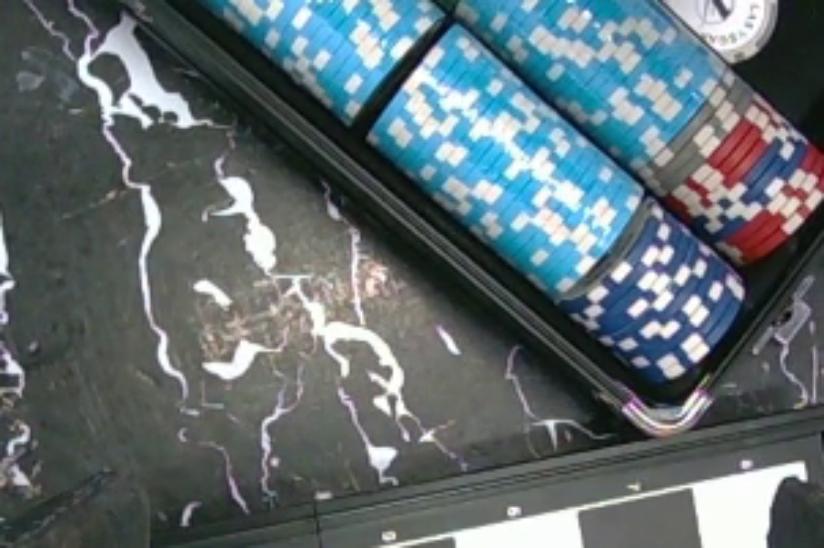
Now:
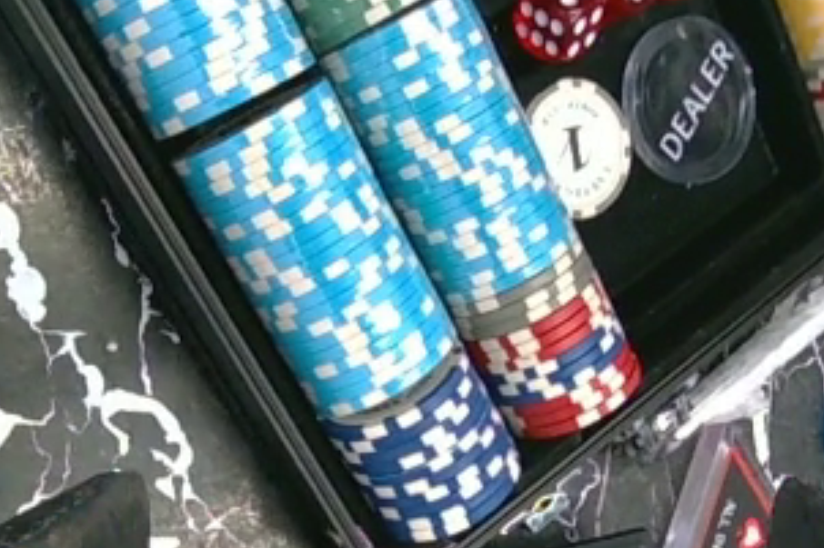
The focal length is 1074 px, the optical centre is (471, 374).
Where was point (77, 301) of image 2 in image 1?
[300, 250]
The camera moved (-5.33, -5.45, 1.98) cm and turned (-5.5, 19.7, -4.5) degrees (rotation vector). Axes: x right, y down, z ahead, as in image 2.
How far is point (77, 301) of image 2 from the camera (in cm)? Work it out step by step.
Same point in image 1: (300, 250)
Lens distortion: small
With the camera's turn undone = (300, 250) rotated by (5.5, -19.7, 4.5) degrees = (-108, 89)
Disparity in y = 89 - 301 = -212 px
Pixels from centre = 89 - 374 = -285 px
Depth = (focal length · move down - pixels from centre · move ahead) / disparity = (1074 · (-5.45) - (-285) · 1.98) / (-212) = (-5853.3 - (-564.3)) / (-212) = -5289 / (-212) = 24.9 cm
